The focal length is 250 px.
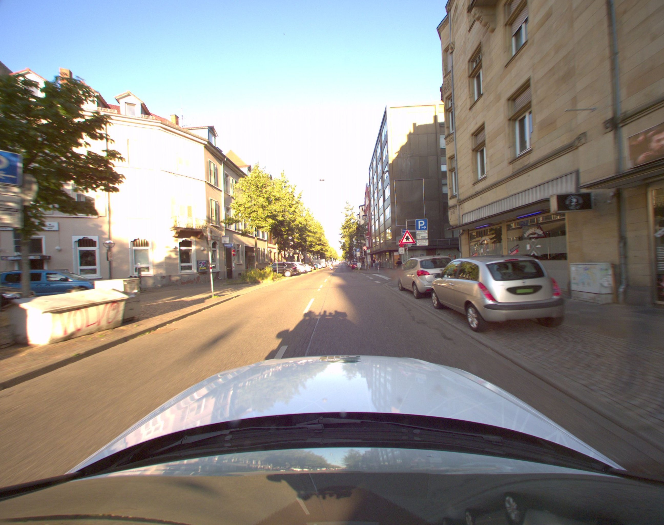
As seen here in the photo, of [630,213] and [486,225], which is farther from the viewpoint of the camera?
[486,225]

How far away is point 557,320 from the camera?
487 cm

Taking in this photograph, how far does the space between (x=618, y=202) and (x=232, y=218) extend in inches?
969

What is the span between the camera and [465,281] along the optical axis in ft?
17.9

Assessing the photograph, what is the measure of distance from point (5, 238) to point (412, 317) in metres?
26.8

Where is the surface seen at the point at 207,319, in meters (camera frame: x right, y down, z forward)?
(-3.68, 1.64, 7.09)

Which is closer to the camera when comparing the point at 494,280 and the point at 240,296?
the point at 494,280

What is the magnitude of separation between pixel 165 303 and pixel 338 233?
39119 mm

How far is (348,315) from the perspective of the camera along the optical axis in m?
7.02

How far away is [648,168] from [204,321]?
10.5 m

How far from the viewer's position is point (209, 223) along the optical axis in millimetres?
23974

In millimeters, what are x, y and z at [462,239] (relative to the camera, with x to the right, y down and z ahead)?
(7355, -1227, 14491)

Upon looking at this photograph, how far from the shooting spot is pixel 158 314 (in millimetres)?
7559

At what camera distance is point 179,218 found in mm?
21213

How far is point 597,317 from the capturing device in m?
5.30

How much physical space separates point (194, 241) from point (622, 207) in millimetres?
25663

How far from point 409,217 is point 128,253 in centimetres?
3100

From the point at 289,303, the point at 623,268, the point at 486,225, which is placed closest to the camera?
the point at 623,268

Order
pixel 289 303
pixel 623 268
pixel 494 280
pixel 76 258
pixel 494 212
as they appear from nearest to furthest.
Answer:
pixel 494 280 < pixel 623 268 < pixel 289 303 < pixel 494 212 < pixel 76 258

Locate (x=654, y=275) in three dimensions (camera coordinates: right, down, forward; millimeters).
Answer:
(7227, 337, 5651)

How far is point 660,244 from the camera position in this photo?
18.6ft

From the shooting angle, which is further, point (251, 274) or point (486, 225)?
point (251, 274)

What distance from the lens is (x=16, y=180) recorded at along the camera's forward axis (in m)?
4.69
